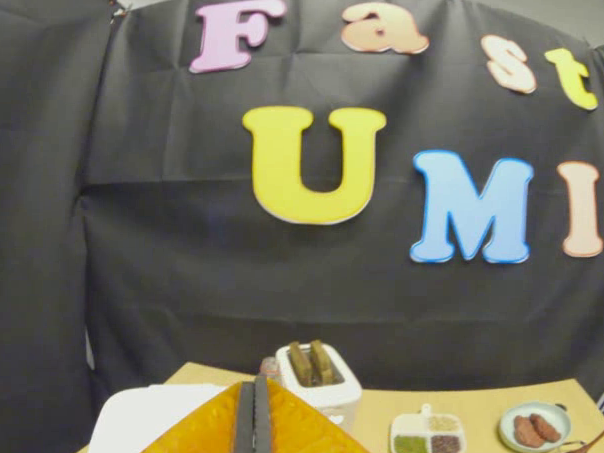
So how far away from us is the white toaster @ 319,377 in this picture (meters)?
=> 0.546
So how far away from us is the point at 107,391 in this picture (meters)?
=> 0.895
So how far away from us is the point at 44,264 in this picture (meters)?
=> 0.679
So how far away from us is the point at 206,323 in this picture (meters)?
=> 0.843
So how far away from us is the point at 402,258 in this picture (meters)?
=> 0.798
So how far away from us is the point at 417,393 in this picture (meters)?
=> 0.623
